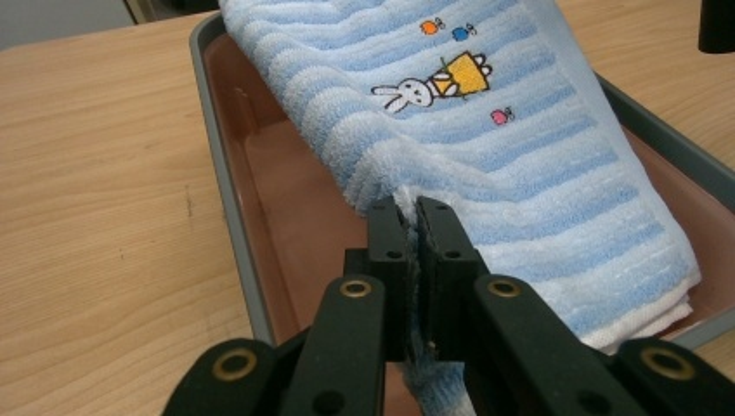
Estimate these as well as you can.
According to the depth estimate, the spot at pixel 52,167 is 27cm from the camera.
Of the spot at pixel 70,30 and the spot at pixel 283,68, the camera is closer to the spot at pixel 283,68.
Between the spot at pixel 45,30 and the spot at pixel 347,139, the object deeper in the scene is the spot at pixel 45,30.
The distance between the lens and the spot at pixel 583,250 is 16cm.
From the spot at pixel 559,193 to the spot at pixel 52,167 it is 34cm.
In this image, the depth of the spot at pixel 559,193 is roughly 17cm.
